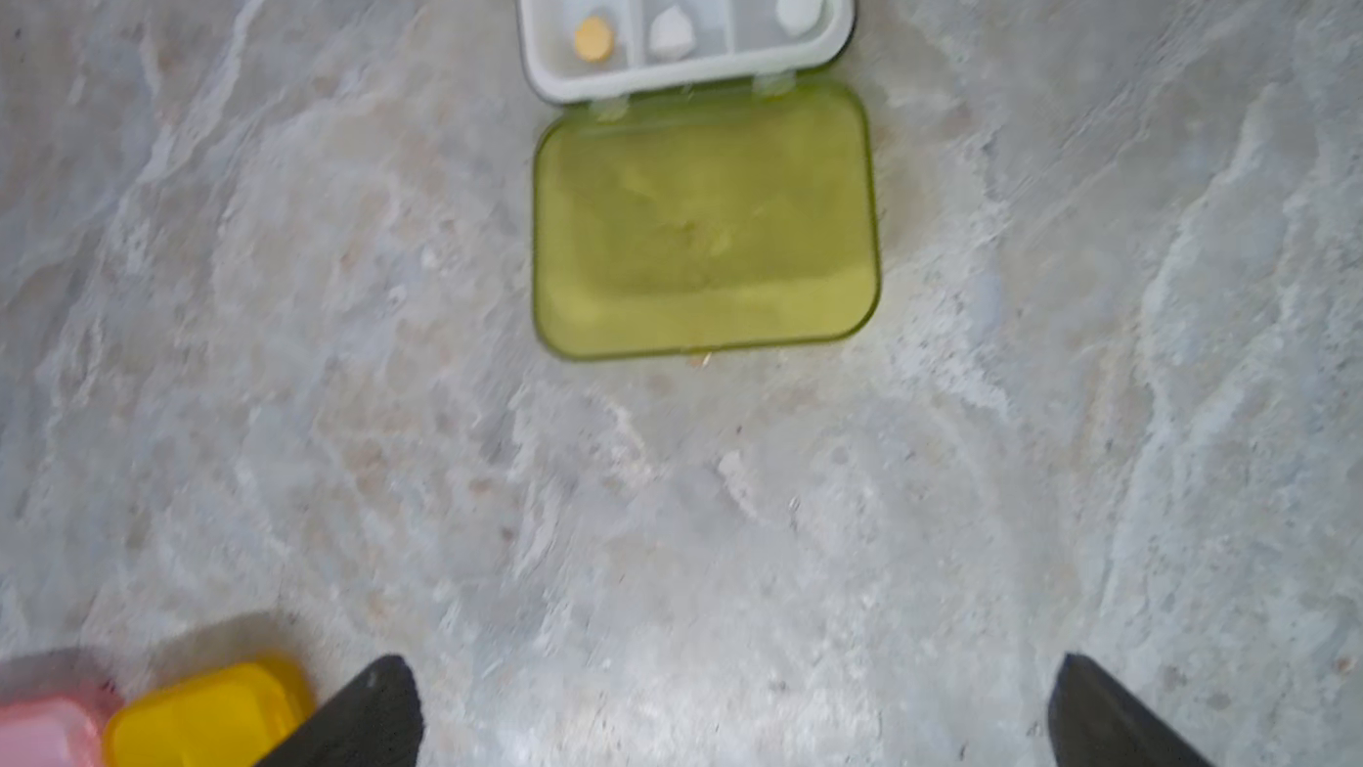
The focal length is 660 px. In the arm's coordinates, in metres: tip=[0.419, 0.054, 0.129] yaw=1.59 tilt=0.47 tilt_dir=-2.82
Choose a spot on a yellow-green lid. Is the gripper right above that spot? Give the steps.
Yellow-green lid: pixel (708, 194)
Where the gripper would land: (780, 474)
Offset right in the image ≈ -0.021 m
Offset up in the image ≈ 0.082 m
Image right, in the arm's axes = (cos(yaw), sin(yaw)) = (cos(1.59), sin(1.59)) = (-0.019, 1.000)
Image up, in the arm's axes = (-sin(yaw), cos(yaw)) = (-1.000, -0.019)
Move = offset right × image right + offset up × image up = -0.021 × (-0.019, 1.000) + 0.082 × (-1.000, -0.019) = (-0.082, -0.023) m
Goal = tip + move = (0.419, 0.054) + (-0.082, -0.023) = (0.337, 0.031) m
Distance to move = √((-0.082)² + (-0.023)²) = 0.085 m
Lined up (within 0.02 m)? 0.085 ≥ 0.02, so no
